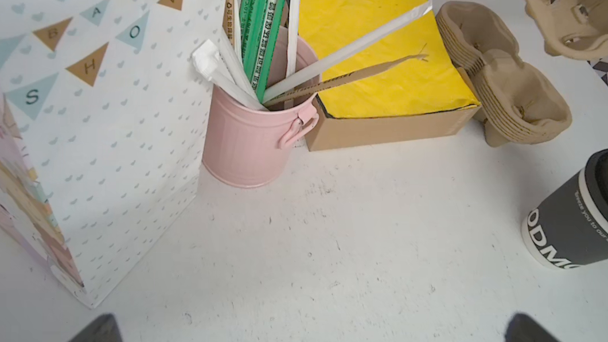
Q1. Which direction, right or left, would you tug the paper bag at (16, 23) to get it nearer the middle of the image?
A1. Right

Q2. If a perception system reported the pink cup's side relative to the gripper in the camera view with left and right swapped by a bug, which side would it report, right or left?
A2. Right

